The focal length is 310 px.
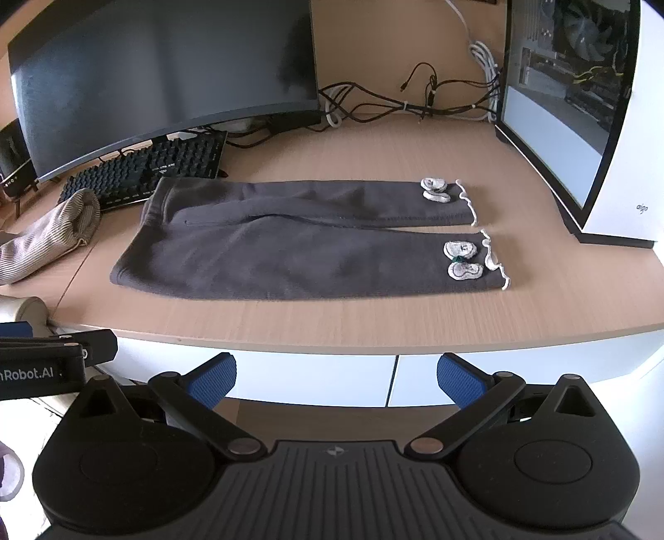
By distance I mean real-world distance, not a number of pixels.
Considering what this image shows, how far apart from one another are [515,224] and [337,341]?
28.1 centimetres

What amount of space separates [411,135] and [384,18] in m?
0.27

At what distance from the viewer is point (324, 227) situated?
35.8 cm

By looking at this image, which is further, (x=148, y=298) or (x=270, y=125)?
(x=270, y=125)

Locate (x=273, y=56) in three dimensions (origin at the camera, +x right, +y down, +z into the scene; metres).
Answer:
(-0.089, -0.337, 0.364)

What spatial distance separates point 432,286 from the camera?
0.963 feet

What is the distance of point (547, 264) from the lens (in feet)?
1.00

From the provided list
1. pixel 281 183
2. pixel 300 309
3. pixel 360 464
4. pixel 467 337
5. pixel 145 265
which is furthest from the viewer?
pixel 281 183

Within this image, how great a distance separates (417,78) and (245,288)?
0.56 meters

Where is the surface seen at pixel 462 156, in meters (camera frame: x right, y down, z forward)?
(0.227, -0.221, 0.477)

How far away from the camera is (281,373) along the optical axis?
0.32m

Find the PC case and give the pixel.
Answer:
(581, 104)

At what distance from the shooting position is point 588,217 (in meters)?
0.29

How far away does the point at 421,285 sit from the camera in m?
0.30

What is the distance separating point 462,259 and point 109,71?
2.115 ft

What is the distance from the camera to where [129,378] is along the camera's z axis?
399 millimetres

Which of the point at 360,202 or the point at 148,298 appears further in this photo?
the point at 360,202

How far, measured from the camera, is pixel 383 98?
530 millimetres
